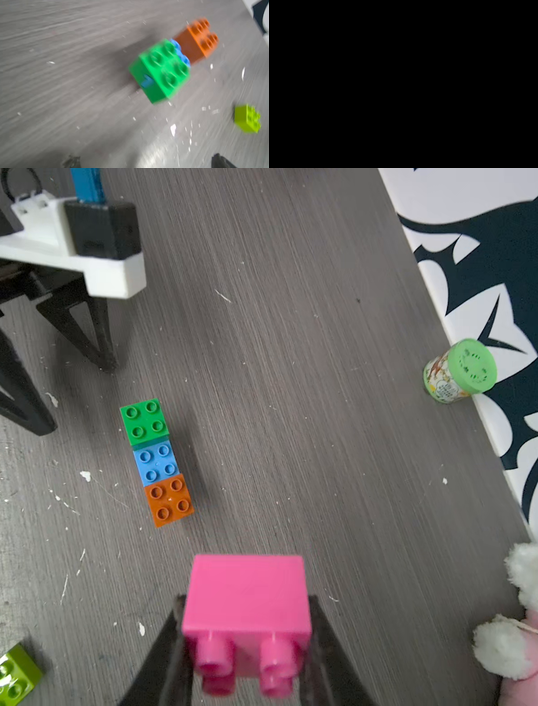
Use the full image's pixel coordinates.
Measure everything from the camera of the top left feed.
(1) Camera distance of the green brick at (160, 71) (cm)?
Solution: That's 8.8 centimeters.
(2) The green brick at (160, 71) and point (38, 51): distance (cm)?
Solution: It comes to 9.5 centimeters.
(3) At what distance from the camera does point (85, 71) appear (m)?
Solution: I'd say 0.124 meters.
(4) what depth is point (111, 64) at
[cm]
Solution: I'd estimate 13.7 centimeters.
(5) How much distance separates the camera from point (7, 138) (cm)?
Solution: 9.0 centimeters from the camera.
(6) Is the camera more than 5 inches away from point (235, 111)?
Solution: yes
